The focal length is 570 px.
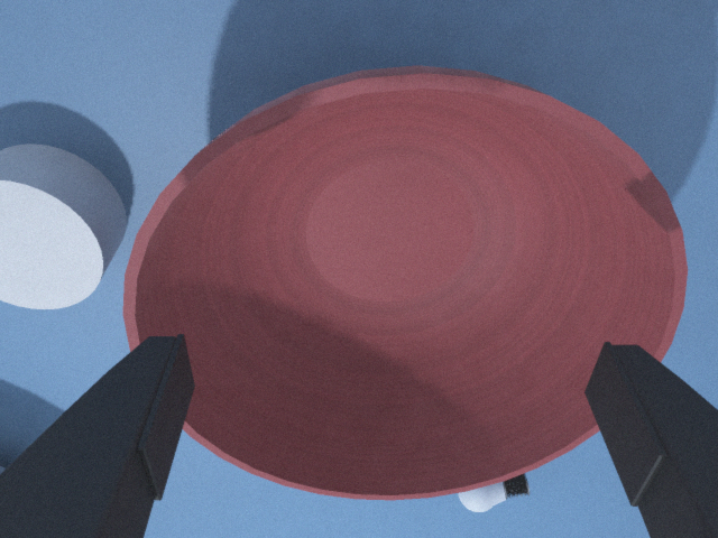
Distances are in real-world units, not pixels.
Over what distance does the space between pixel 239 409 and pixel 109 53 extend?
4.66 inches

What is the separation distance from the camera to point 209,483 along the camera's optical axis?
0.29 meters

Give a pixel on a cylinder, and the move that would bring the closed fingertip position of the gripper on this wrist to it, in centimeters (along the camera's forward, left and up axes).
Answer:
[54,226], offset (5.2, 9.8, 3.2)

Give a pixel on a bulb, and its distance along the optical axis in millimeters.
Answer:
(494, 493), 277 millimeters

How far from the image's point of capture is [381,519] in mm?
317

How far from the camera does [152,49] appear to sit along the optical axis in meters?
0.17

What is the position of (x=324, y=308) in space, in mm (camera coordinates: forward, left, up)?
(217, 13, -15)

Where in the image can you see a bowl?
(405, 280)

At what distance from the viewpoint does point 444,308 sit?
21.9cm

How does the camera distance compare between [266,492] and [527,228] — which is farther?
[266,492]

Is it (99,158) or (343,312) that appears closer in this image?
(99,158)

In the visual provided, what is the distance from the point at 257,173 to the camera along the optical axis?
0.17m

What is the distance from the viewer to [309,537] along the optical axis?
326 millimetres

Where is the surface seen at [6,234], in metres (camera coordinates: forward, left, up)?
(0.172, 0.107, 0.010)

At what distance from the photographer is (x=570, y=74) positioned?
0.567 ft

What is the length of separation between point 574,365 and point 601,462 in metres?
0.13

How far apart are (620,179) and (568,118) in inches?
1.33

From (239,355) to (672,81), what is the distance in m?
0.17

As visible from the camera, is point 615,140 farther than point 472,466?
No

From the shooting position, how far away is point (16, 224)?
0.559 feet
